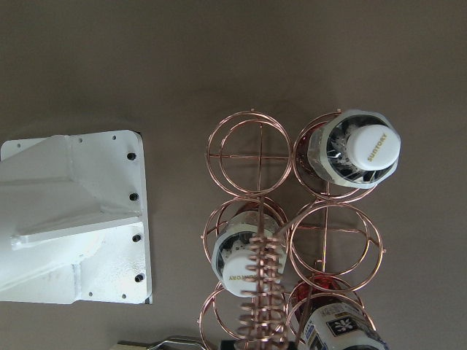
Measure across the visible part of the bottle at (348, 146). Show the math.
True span ≈ 6.5 cm
Edges: (343, 185), (354, 110)
Apparent span = √((354 - 343)² + (185 - 110)²) = 76 px
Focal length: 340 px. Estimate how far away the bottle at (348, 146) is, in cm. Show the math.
Depth = focal length · true span / apparent span = 340 · 6.5 / 76 = 29.1 cm
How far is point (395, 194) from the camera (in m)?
0.417
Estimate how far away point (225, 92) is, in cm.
46.4
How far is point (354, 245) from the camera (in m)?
0.432
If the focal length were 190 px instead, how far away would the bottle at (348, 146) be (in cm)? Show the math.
Depth = focal length · true span / apparent span = 190 · 6.5 / 76 = 16.2 cm
